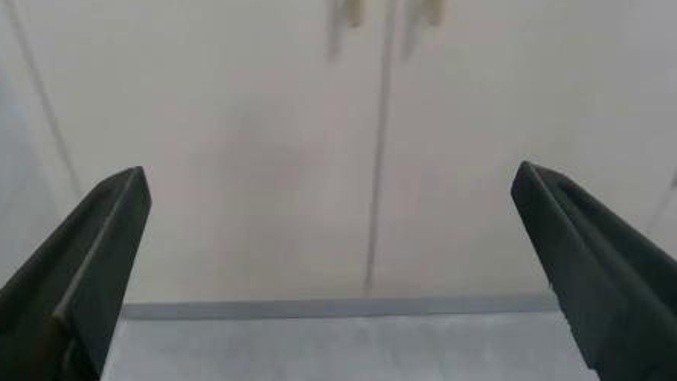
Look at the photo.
farther of the floor @ (330, 380) and the spot at (28, 93):
floor @ (330, 380)
the spot at (532, 153) camera depth (millimetres):
676
depth offset the spot at (247, 195) relative to the spot at (381, 44) (millimetres):
110
depth reading for the spot at (183, 322) (millimetres):
894
the spot at (545, 133) ↔ the floor @ (330, 380) distance (millimetres):
502
